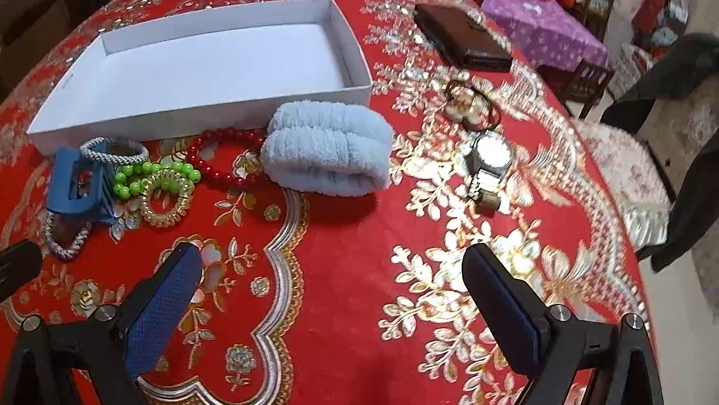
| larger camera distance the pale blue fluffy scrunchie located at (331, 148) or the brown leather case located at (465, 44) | the brown leather case |
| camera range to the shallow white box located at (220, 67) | 309 millimetres |
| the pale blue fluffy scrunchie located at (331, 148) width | 75 millimetres |
